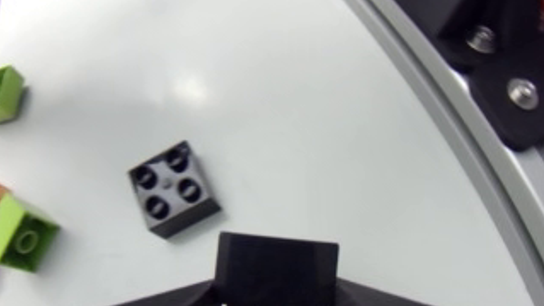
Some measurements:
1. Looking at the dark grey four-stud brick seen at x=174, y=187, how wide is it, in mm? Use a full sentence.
A gripper closing on the dark grey four-stud brick seen at x=174, y=187 needs an opening of about 32 mm.
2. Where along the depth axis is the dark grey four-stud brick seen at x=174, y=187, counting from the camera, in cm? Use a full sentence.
The dark grey four-stud brick seen at x=174, y=187 sits 16.4 cm from the camera.
